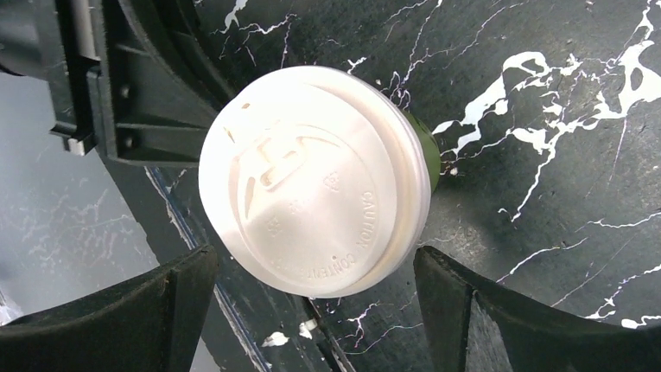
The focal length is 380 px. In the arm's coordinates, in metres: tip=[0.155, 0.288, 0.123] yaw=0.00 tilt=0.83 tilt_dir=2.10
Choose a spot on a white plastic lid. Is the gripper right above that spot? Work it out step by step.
White plastic lid: at (311, 204)
Spot straight below the gripper: (312, 252)
Gap right in the image ≈ 0.006 m
Gap up in the image ≈ 0.021 m
Image right, in the arm's axes = (cos(yaw), sin(yaw)) = (cos(0.00), sin(0.00)) = (1.000, 0.000)
Image up, in the arm's axes = (-sin(yaw), cos(yaw)) = (0.000, 1.000)
Move = gap right × image right + gap up × image up = 0.006 × (1.000, 0.000) + 0.021 × (0.000, 1.000) = (0.006, 0.021) m
Target = tip + move = (0.155, 0.288) + (0.006, 0.021) = (0.161, 0.309) m
Distance to move = √(0.006² + 0.021²) = 0.022 m
Lined up (within 0.02 m)? 0.022 ≥ 0.02, so no
